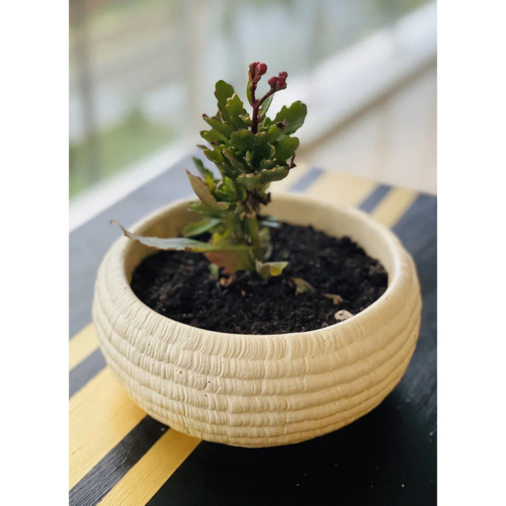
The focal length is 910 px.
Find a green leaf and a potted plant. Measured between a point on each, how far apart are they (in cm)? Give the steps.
Green leaf: at (182, 244), depth: about 50.5 cm
Potted plant: at (255, 295), depth: about 51.8 cm
Offset in the image plane: about 5.0 cm
Depth offset = 51.8 - 50.5 = 1.3 cm
Total distance = sqrt(offset in the image plane^2 + depth offset^2) = sqrt(5.0^2 + 1.3^2) = 5.2 cm
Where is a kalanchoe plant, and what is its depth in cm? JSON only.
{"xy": [239, 180], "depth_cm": 47.9}
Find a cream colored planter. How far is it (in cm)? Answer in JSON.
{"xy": [259, 364], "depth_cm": 45.0}
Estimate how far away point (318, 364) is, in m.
0.45
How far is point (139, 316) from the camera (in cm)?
47.4
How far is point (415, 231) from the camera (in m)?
0.69
